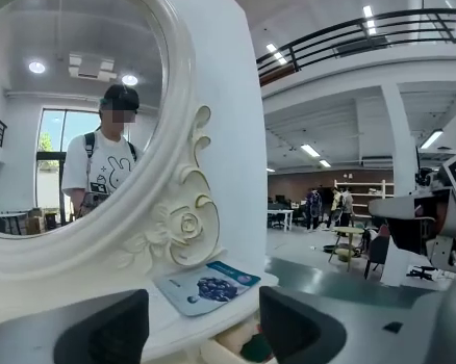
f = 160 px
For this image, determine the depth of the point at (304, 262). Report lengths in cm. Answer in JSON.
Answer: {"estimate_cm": 259.6}
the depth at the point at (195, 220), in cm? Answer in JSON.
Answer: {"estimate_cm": 25.2}
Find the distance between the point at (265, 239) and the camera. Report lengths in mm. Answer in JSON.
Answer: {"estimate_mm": 556}
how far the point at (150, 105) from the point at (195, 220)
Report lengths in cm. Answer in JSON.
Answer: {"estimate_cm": 21.1}
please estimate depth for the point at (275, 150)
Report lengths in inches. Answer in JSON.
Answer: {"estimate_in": 184.7}
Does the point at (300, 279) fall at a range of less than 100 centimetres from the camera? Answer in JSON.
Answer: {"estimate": false}
